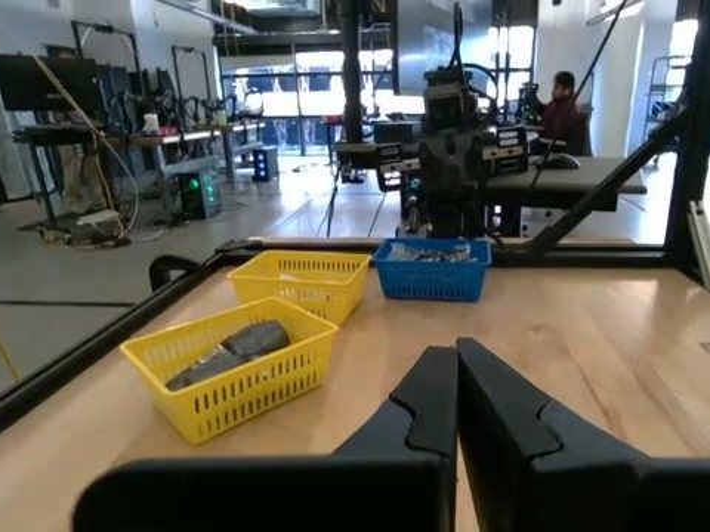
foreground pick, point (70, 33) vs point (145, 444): point (145, 444)
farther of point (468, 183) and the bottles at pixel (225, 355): point (468, 183)
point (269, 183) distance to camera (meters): 5.06
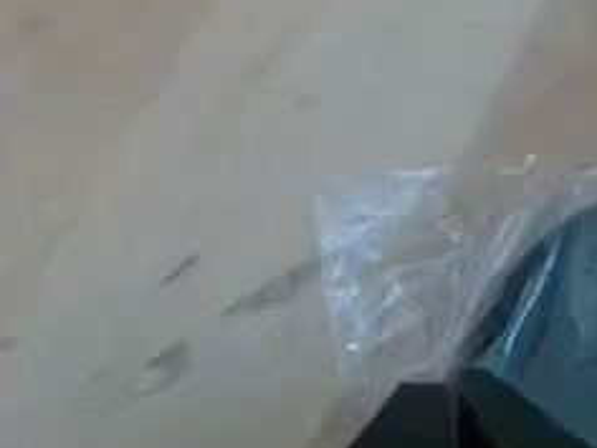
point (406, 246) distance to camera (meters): 0.12
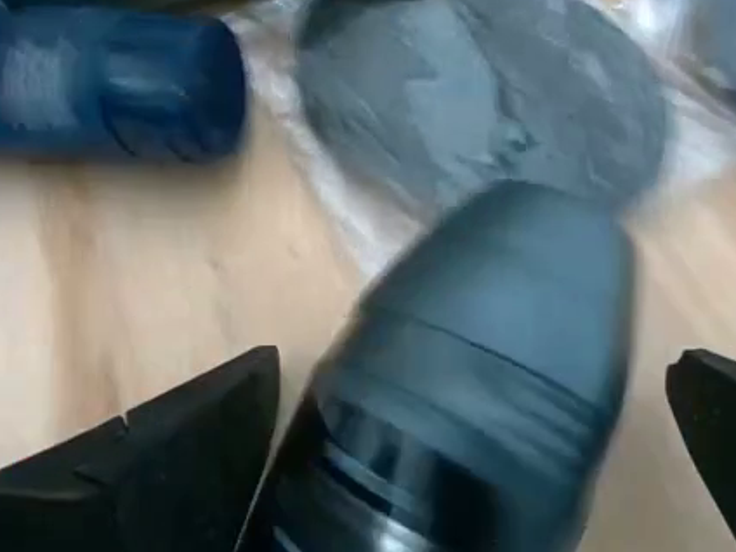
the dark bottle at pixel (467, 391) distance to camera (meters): 0.08
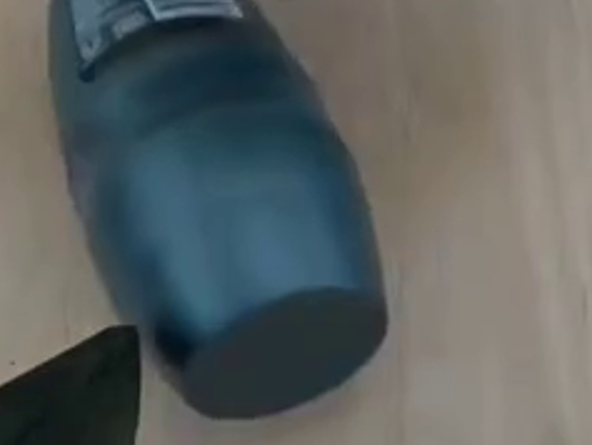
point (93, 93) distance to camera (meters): 0.12
